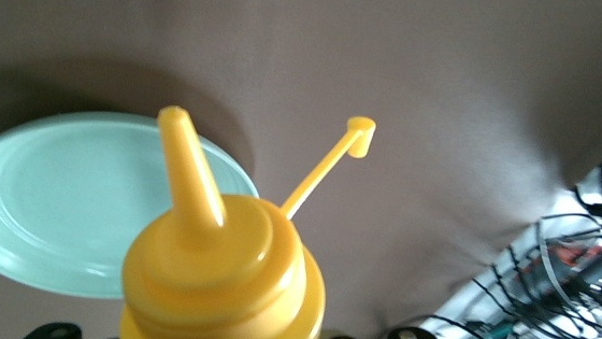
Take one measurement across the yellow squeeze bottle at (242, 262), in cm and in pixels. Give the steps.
Physical span ≈ 4.7 cm
Endpoints: (136, 237), (322, 281)
Apparent span = √((322 − 136)² + (281 − 237)²) = 191 px
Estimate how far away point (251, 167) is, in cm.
30.2
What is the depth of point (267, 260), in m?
0.09
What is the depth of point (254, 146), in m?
0.29
